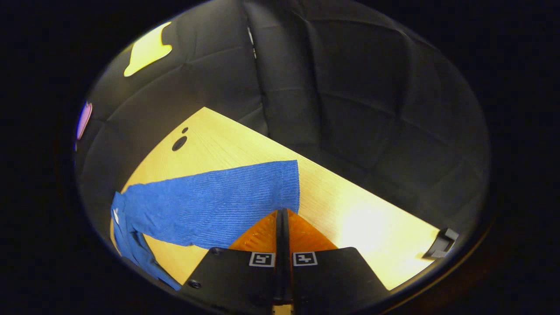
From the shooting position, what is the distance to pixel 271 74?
1.503 feet

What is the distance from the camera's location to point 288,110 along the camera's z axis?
577 mm

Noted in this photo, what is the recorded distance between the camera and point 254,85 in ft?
1.72

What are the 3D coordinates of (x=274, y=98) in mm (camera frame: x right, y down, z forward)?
(-31, -311, 554)

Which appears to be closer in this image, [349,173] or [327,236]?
[327,236]

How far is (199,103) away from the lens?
1.315ft

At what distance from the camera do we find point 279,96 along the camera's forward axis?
1.756 feet

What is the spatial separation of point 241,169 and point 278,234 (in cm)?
12.5

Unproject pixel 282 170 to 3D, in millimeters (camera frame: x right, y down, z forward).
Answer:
(2, 13, 180)

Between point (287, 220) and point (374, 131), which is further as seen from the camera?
point (374, 131)

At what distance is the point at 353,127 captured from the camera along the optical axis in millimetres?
469

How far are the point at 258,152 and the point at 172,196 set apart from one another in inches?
7.24

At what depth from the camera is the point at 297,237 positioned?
91 millimetres

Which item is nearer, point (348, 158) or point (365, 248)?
point (365, 248)

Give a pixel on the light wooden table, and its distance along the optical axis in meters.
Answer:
(358,214), 0.126 meters

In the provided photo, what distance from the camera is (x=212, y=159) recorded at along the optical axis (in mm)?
229

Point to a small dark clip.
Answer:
(442, 248)

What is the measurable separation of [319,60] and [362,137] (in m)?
0.36

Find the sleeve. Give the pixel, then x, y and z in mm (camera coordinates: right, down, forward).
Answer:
[210, 205], at (-99, 70, 168)

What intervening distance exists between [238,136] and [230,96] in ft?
1.15
